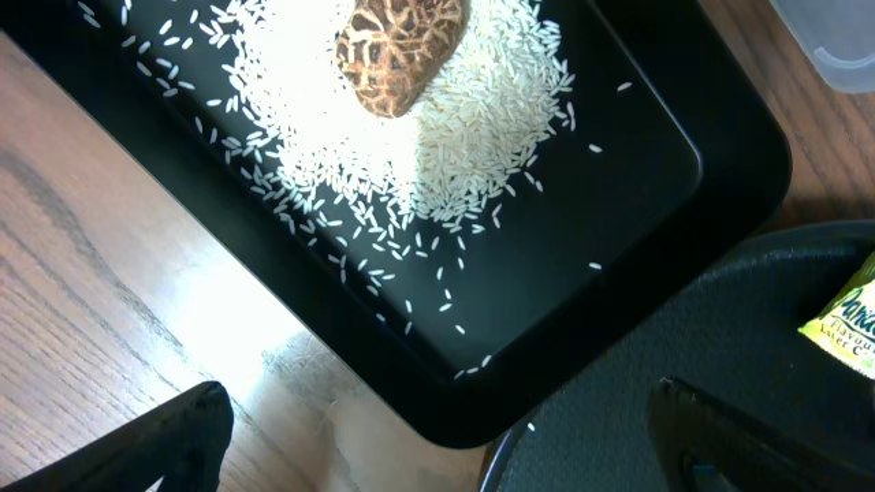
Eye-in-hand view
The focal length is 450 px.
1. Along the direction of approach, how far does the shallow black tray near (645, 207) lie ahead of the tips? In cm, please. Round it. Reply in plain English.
Around 13 centimetres forward.
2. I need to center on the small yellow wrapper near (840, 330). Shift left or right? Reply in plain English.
Right, as far as I can tell.
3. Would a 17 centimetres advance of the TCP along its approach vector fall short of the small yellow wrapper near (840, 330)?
No
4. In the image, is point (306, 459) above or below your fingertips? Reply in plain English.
In the image, point (306, 459) is below the fingertips.
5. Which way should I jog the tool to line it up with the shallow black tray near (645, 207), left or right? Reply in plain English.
Right.
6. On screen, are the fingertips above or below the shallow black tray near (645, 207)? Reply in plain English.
The fingertips appear below the shallow black tray near (645, 207) in the picture.
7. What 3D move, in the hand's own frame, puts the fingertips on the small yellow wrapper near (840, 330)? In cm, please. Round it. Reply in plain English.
You'd move 20 centimetres right, 6 centimetres down and 11 centimetres forward.
